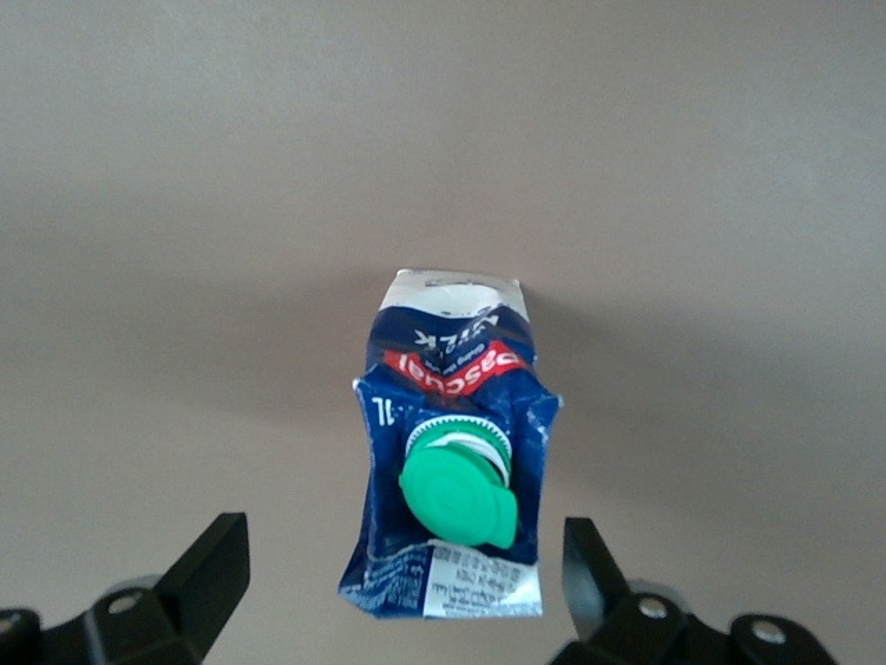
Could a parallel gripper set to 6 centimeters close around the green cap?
Yep
